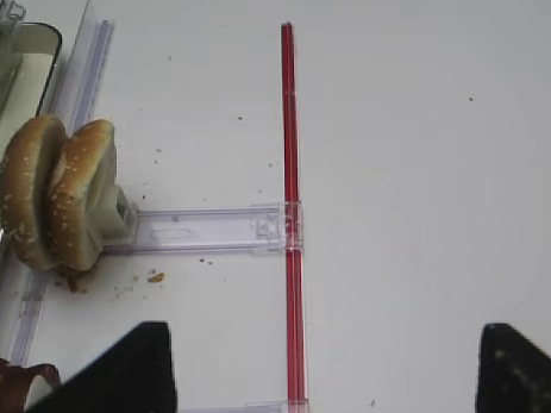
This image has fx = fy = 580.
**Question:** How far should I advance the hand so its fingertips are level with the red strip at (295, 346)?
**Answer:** Roughly 7.9 inches ahead of the tips.

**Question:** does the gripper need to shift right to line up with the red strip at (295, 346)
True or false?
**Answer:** false

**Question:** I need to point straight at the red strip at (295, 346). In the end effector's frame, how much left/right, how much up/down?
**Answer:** Shift 0.7 inches to the left and 5.4 inches down.

